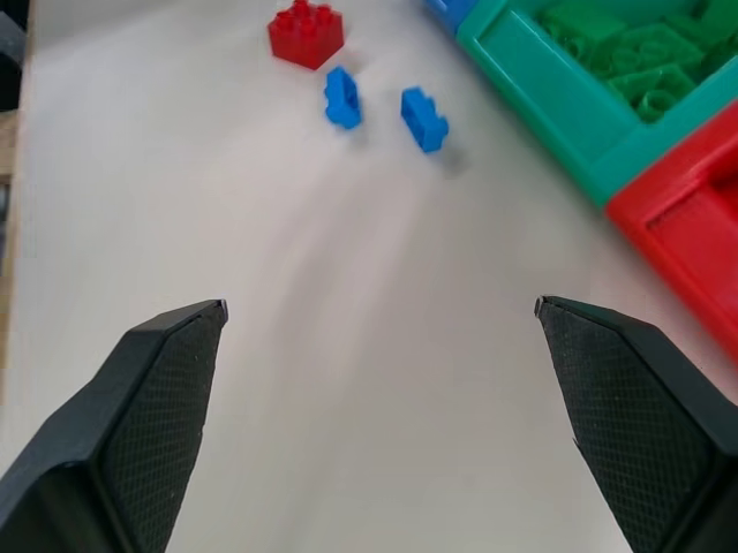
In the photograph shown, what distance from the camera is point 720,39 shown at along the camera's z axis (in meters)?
0.23

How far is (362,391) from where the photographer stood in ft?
0.51

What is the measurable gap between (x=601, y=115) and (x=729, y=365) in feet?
0.33

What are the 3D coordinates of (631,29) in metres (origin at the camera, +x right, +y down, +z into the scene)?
(0.139, -0.127, 0.233)

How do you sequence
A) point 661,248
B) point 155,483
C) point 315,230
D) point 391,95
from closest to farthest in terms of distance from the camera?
1. point 155,483
2. point 661,248
3. point 315,230
4. point 391,95

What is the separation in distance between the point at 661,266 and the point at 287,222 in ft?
0.47

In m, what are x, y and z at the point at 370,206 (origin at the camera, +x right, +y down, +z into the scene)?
(0.004, -0.030, 0.200)

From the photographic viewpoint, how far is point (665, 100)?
176 mm

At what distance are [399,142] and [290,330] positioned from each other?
109 millimetres

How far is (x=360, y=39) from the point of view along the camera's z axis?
0.884ft

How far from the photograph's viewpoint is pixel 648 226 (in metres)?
0.15

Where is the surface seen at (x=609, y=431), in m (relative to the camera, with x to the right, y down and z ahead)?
(0.041, 0.026, 0.075)

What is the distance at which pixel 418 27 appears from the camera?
274mm

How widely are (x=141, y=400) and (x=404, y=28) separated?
0.28 m

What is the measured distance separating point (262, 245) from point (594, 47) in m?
0.17

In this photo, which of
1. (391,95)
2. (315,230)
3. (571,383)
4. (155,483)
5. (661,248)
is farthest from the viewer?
(391,95)

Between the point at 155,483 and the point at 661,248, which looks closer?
the point at 155,483

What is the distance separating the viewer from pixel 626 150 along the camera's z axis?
0.16 m

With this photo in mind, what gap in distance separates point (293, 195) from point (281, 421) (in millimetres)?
101

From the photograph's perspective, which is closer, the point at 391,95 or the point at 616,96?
the point at 616,96

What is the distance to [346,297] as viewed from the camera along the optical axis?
0.18 metres

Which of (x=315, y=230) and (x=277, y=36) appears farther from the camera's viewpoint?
(x=277, y=36)

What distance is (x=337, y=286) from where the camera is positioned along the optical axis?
179 millimetres
